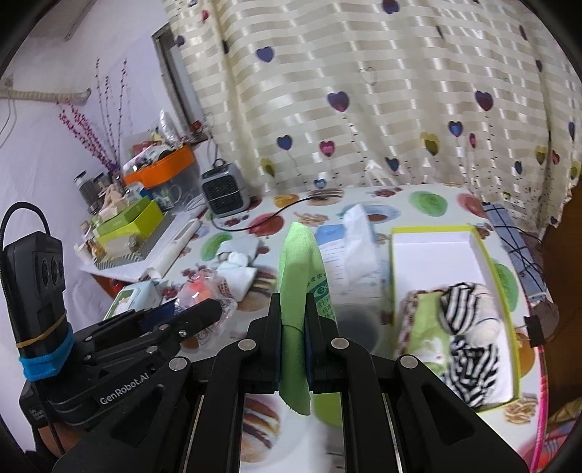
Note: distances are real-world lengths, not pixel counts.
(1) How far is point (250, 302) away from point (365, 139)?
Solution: 21.0 inches
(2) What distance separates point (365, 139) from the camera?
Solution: 22.4 inches
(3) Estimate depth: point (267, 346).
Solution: 3.1 inches
